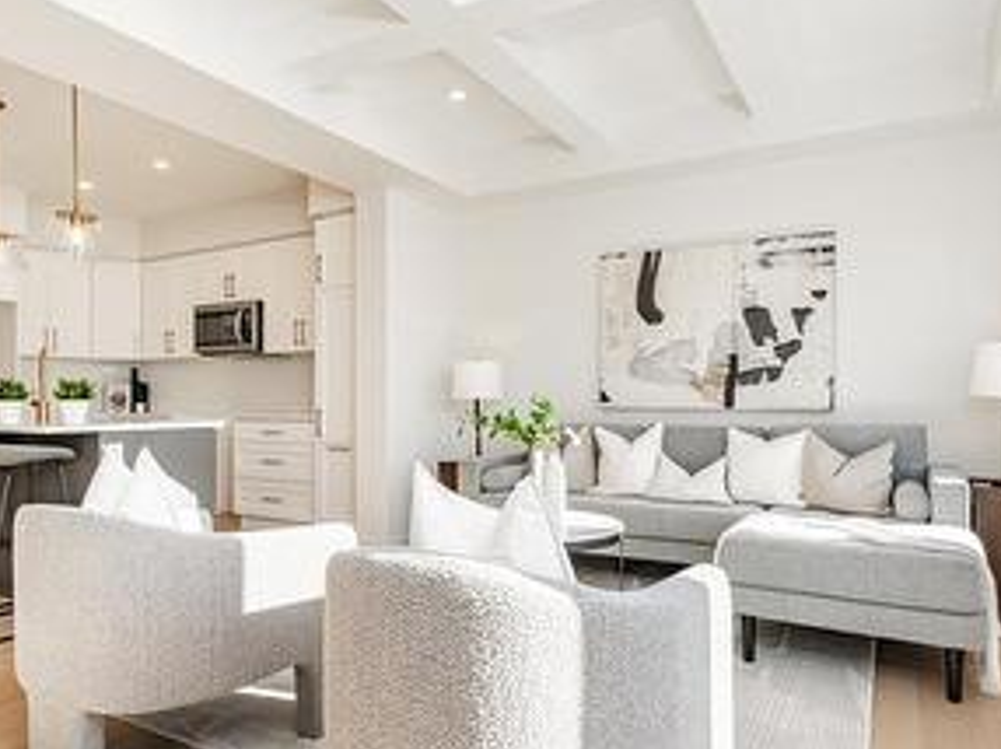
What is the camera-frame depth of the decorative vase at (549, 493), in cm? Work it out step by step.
Edges: (558, 448), (562, 535)
Physical size across the line of sight ≈ 33.3 cm
Size in pixels = √((562 − 558)² + (535 − 448)²) = 87 px
Focal length ≈ 720 px
Distance from the camera = focal length × physical size ÷ size in pixels = 720 × 33.3 ÷ 87 = 275.6 cm
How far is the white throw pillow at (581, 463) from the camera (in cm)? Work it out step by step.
Edges: (577, 424), (582, 493)
Physical size across the line of sight ≈ 40.8 cm
Size in pixels = √((582 − 577)² + (493 − 424)²) = 69 px
Distance from the camera = focal length × physical size ÷ size in pixels = 720 × 40.8 ÷ 69 = 425.7 cm
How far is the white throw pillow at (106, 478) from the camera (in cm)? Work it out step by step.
Edges: (121, 443), (97, 512)
Physical size across the line of sight ≈ 20.4 cm
Size in pixels = √((121 − 97)² + (512 − 443)²) = 73 px
Distance from the camera = focal length × physical size ÷ size in pixels = 720 × 20.4 ÷ 73 = 201.2 cm
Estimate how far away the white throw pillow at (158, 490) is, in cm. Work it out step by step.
Edges: (121, 500), (210, 528)
Physical size across the line of sight ≈ 26.7 cm
Size in pixels = √((210 − 121)² + (528 − 500)²) = 93 px
Distance from the camera = focal length × physical size ÷ size in pixels = 720 × 26.7 ÷ 93 = 206.7 cm
